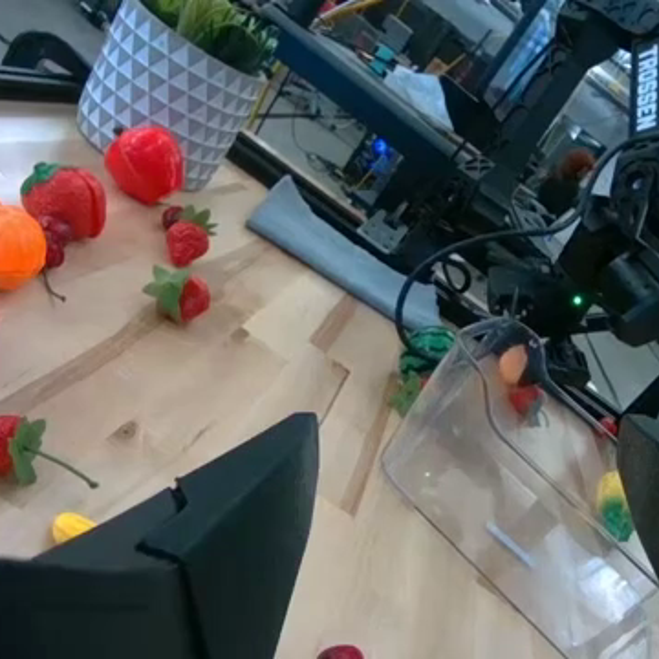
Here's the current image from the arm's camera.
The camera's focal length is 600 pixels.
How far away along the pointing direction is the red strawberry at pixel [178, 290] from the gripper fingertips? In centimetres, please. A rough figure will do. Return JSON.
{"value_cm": 22}
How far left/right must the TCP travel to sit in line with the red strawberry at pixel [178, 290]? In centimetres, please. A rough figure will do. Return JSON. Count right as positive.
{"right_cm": -14}
